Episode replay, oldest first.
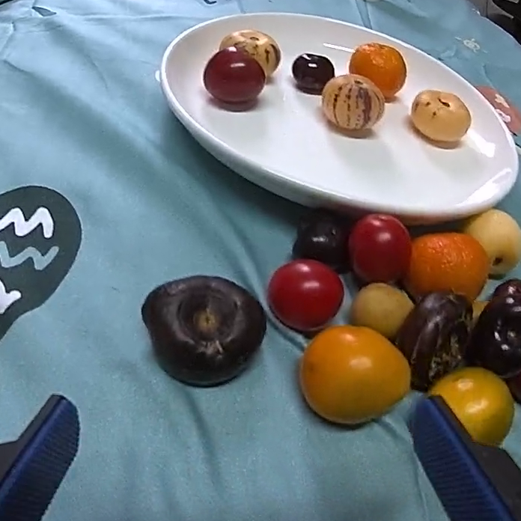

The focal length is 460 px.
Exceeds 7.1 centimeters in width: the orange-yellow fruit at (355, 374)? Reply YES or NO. NO
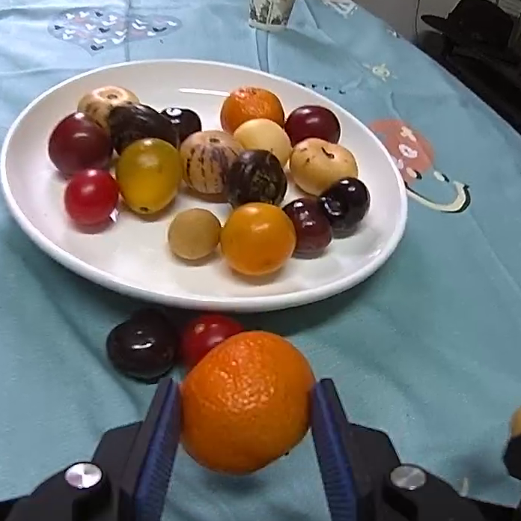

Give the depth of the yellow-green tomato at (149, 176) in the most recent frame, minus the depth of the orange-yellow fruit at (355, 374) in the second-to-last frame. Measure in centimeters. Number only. 8.2
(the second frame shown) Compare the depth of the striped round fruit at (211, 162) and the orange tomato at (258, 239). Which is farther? striped round fruit
